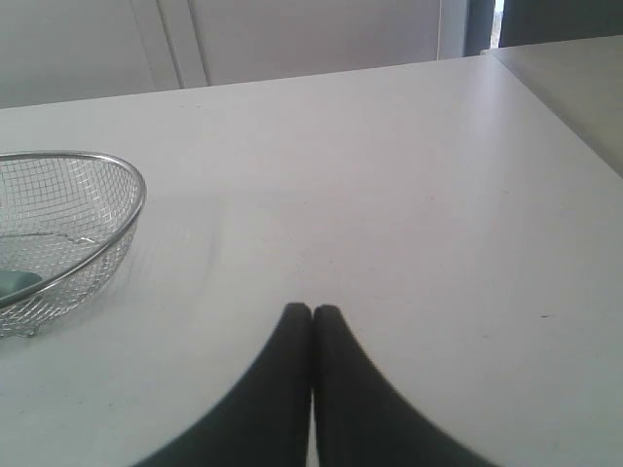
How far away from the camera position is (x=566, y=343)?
0.940 feet

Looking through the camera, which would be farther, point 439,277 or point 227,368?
point 439,277

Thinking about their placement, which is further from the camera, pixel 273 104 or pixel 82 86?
pixel 82 86

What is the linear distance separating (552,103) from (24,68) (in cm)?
101.1

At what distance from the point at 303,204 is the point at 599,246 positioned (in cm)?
23.3

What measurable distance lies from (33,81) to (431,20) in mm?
843

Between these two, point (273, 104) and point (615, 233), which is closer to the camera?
point (615, 233)

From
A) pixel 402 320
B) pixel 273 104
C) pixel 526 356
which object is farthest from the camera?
pixel 273 104

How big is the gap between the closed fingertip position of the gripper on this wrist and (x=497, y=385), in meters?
0.194

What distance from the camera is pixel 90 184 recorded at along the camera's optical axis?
42.2 centimetres

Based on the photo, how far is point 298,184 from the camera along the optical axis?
1.516 ft

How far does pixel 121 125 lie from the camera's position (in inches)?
24.84

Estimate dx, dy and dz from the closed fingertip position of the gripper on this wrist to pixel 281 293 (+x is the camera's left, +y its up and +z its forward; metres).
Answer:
(0.020, -0.026, 0.227)

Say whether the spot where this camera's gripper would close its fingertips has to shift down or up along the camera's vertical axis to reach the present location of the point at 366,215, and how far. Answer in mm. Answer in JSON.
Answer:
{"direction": "up", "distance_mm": 30}

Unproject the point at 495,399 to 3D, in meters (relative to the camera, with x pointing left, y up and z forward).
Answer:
(-0.101, -0.102, 0.264)

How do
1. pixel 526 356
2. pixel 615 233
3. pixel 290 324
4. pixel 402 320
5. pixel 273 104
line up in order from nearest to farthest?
pixel 290 324, pixel 526 356, pixel 402 320, pixel 615 233, pixel 273 104

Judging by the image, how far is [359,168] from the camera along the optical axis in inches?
18.57

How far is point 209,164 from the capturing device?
515 mm

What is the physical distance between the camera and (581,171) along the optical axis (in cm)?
42.4

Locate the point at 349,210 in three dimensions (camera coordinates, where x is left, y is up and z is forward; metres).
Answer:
(-0.034, 0.002, 0.418)

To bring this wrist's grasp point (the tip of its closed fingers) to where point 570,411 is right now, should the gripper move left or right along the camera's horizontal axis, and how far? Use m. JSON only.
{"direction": "right", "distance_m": 0.137}

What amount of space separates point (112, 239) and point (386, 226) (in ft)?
0.683

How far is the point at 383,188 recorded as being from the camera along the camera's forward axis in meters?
0.441

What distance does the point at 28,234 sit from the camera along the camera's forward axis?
440 millimetres

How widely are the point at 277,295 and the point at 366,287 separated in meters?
0.064

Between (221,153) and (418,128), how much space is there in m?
0.218

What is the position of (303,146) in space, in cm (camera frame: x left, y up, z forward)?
(0.8, 7.3, 52.4)
